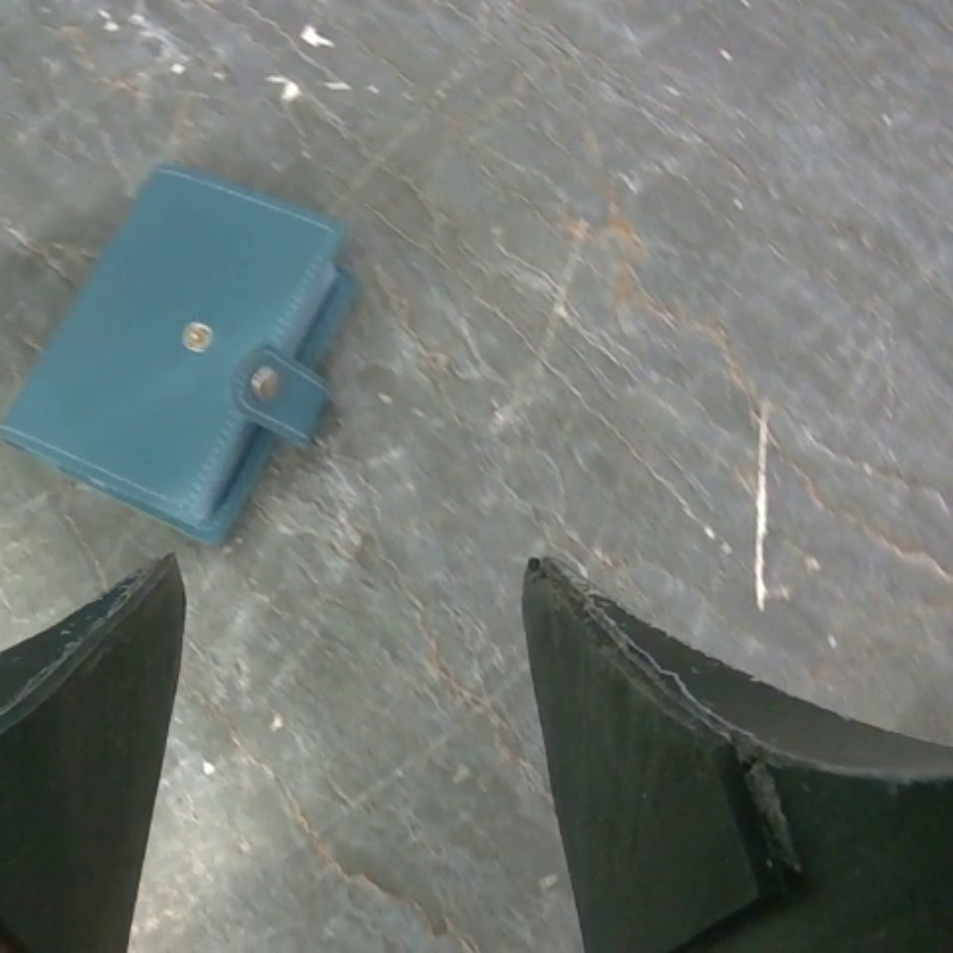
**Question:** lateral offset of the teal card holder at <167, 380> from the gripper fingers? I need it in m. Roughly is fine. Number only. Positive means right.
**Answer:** -0.06

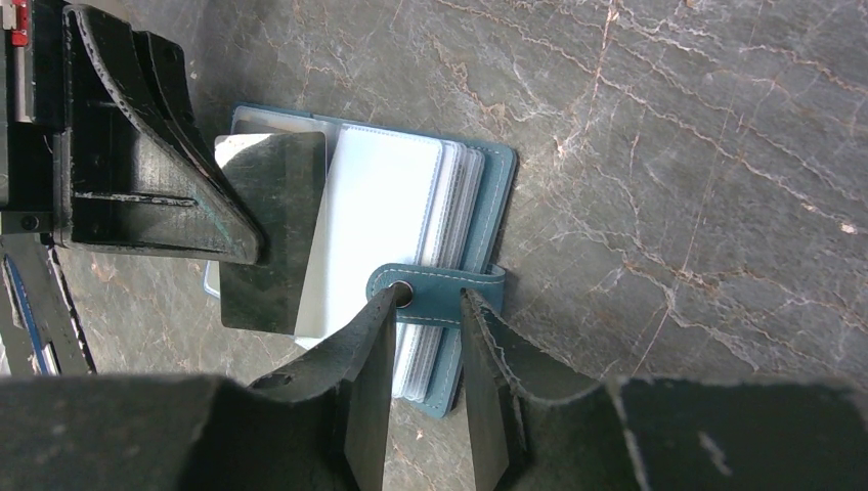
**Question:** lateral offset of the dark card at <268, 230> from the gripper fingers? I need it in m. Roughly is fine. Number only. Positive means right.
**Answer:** -0.07

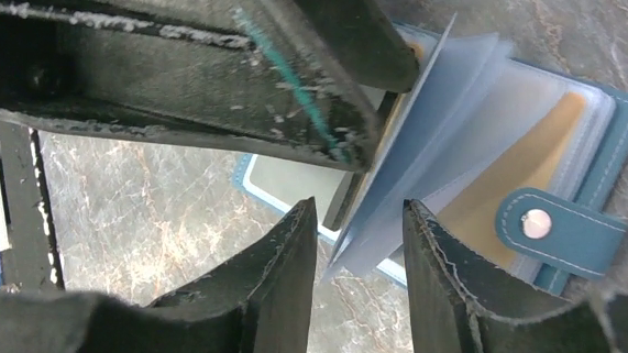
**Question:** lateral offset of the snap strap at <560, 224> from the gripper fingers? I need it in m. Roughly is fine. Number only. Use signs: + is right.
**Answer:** 0.06

